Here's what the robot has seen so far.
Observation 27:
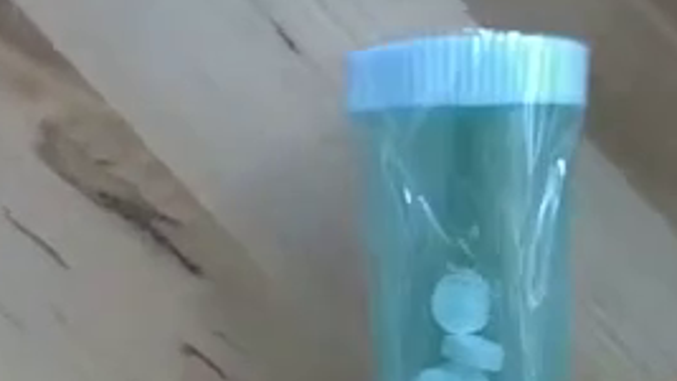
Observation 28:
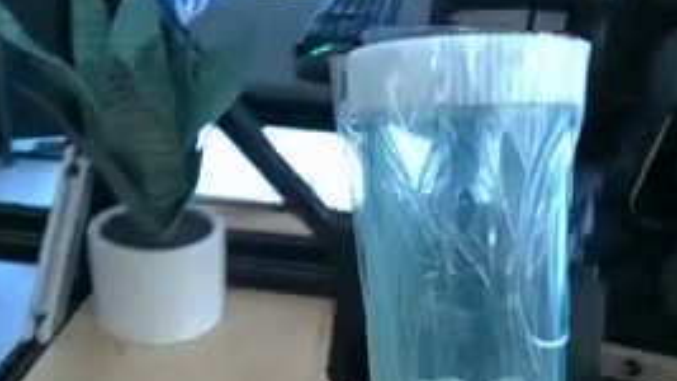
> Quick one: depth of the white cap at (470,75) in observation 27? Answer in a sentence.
The white cap at (470,75) in observation 27 appears at a camera distance of 8.7 cm.
